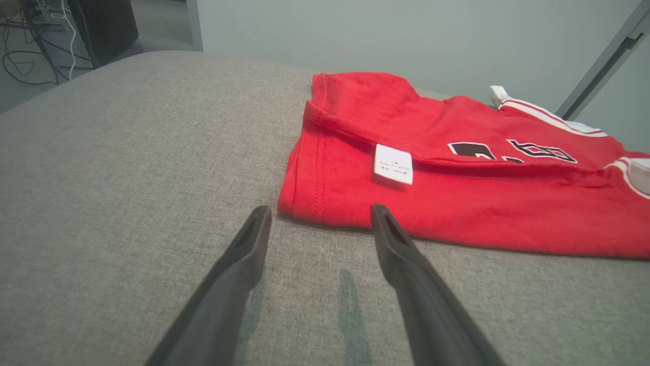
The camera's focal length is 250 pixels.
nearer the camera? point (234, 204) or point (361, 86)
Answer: point (234, 204)
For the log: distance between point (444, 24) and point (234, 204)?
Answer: approximately 64.3 cm
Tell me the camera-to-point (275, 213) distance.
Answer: approximately 15.6 cm
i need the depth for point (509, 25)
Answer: approximately 53.1 cm
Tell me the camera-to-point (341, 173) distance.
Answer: approximately 16.9 cm
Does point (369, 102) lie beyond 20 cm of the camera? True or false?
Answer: true
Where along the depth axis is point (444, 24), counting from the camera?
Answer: approximately 54.7 cm
